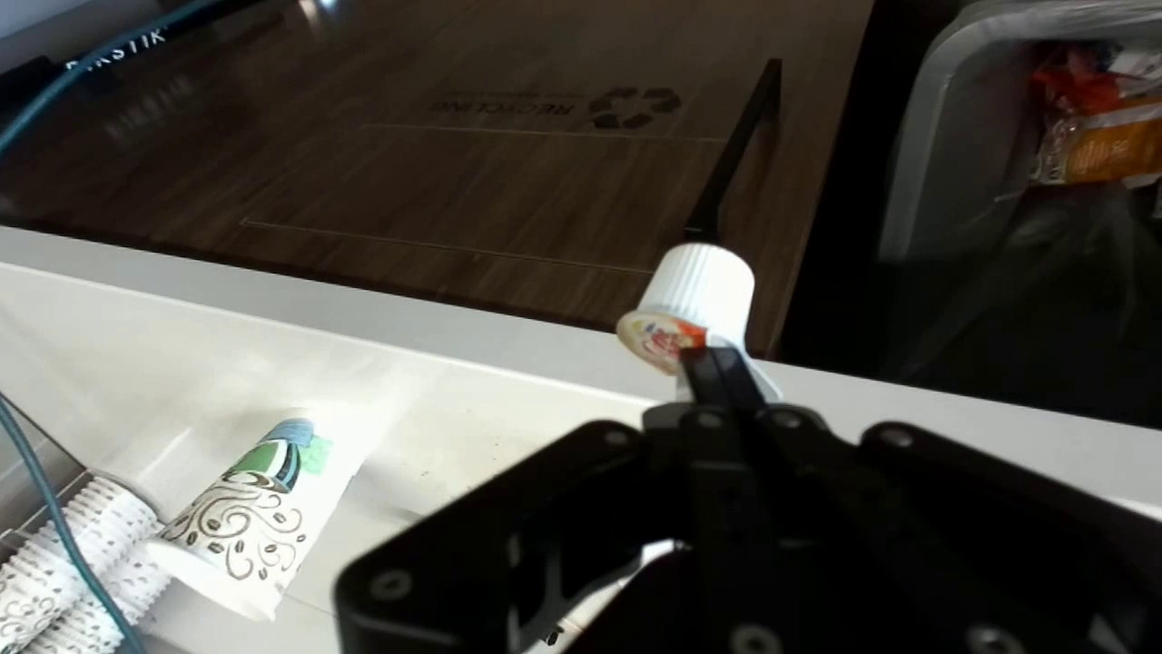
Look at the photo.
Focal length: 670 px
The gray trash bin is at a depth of 52 centimeters.
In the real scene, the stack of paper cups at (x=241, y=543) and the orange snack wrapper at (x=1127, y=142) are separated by 76 centimeters, point to point.
